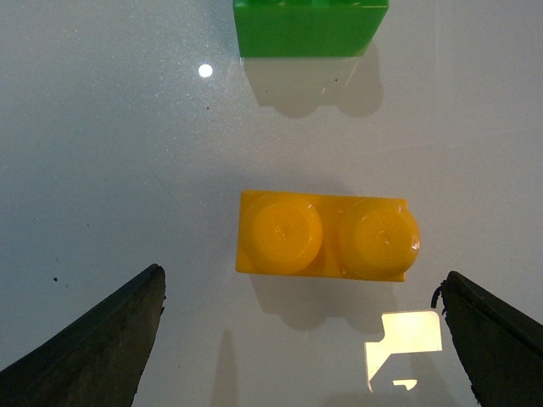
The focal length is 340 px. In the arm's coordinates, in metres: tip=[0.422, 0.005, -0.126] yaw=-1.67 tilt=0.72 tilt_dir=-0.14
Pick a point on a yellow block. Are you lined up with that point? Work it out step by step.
Yellow block: at (327, 236)
Where the gripper would land if lowered vertically: (299, 279)
Gap right in the picture ≈ 0.011 m
Gap up in the picture ≈ 0.015 m
Picture right, in the arm's axes = (cos(yaw), sin(yaw)) = (cos(-1.67), sin(-1.67)) = (-0.099, -0.995)
Picture up, in the arm's axes = (-sin(yaw), cos(yaw)) = (0.995, -0.099)
Move = gap right · picture right + gap up · picture up = 0.011 · (-0.099, -0.995) + 0.015 · (0.995, -0.099) = (0.014, -0.012) m
Target = tip + move = (0.422, 0.005) + (0.014, -0.012) = (0.436, -0.007) m
Distance to move = √(0.014² + (-0.012)²) = 0.018 m
Lined up (within 0.02 m)? 0.018 < 0.02, so yes
